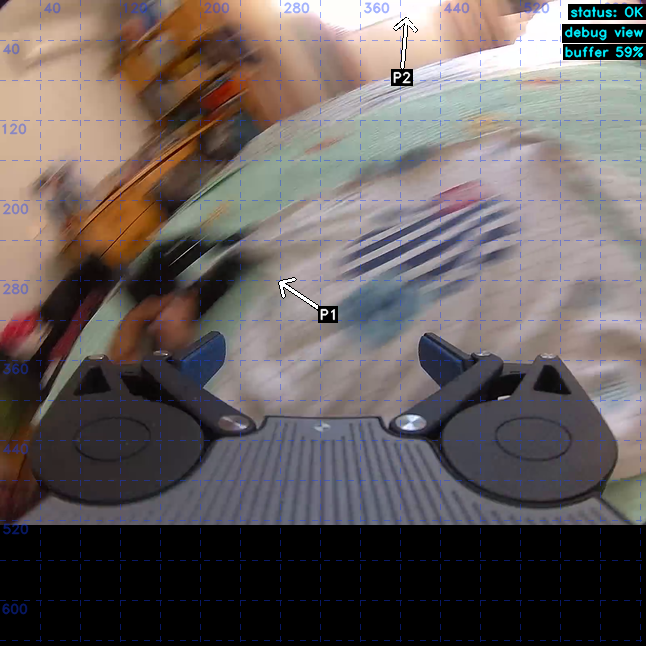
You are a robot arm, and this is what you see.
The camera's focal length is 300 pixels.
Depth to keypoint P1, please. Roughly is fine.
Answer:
~32cm.
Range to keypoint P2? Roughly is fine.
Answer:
~167cm.
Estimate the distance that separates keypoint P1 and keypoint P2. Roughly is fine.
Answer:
~242cm.
